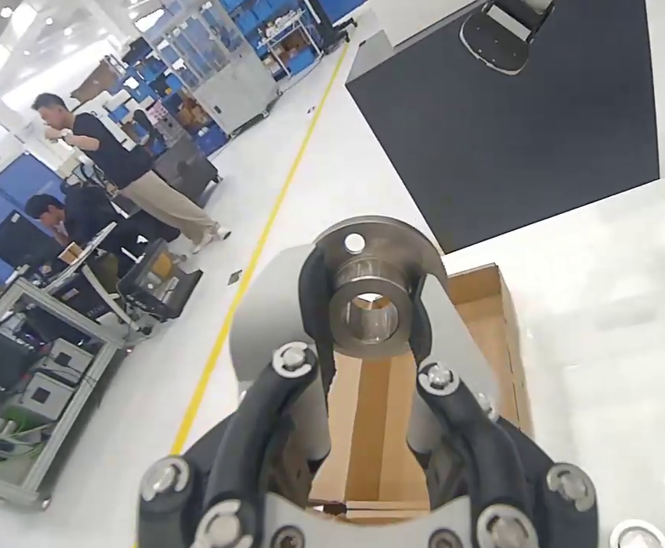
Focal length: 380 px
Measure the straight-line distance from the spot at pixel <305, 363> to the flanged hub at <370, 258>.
It comes to 56 mm.

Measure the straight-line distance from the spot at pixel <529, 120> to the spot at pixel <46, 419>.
It comes to 3243 mm.

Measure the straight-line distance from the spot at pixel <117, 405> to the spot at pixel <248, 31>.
It comes to 5586 mm.

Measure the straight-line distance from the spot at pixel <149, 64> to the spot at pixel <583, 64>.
It comes to 6241 mm.

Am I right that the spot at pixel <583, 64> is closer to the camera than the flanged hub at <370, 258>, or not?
No

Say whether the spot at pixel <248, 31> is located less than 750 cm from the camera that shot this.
Yes

